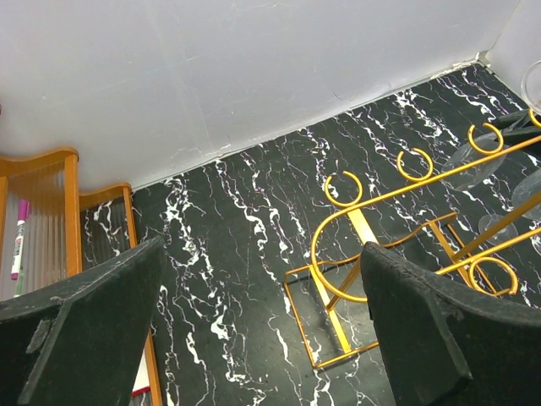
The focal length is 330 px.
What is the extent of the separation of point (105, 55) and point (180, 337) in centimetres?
47.1

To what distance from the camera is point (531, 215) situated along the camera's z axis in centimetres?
61.0

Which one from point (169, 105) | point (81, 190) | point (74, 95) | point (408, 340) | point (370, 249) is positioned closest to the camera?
point (408, 340)

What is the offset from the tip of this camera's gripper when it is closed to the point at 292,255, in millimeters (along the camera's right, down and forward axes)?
(54, 75, 476)

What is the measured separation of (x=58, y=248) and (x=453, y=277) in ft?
2.185

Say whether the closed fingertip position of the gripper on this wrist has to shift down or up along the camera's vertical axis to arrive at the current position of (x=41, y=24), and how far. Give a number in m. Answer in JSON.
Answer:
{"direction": "up", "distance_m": 0.264}

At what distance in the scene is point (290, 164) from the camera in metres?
0.731

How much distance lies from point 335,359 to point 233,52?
550 mm

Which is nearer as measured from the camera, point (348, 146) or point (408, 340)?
point (408, 340)

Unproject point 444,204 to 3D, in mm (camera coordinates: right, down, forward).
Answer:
(359, -2, 656)

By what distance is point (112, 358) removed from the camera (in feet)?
0.330

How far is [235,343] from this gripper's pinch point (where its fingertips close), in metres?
0.459

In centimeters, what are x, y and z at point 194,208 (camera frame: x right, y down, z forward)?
(-14.4, 0.7, 69.0)

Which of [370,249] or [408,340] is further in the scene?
[370,249]

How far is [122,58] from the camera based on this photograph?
0.522 meters

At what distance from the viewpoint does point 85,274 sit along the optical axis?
101mm

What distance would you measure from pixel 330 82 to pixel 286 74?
12.2cm

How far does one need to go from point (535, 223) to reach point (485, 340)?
0.731 metres

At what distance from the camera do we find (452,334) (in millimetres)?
76

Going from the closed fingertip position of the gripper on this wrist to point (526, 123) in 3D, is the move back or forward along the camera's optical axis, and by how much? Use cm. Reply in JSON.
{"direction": "forward", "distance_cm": 22.0}

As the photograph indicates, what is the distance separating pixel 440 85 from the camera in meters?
0.821

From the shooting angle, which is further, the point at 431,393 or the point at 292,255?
the point at 292,255

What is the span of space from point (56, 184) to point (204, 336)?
371 millimetres

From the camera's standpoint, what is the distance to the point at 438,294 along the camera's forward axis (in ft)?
0.277

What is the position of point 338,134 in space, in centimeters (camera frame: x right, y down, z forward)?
(17.1, -16.2, 76.4)

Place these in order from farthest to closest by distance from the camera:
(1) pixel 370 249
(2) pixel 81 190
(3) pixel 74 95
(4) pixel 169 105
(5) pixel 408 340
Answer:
(2) pixel 81 190, (4) pixel 169 105, (3) pixel 74 95, (1) pixel 370 249, (5) pixel 408 340

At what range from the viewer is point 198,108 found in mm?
653
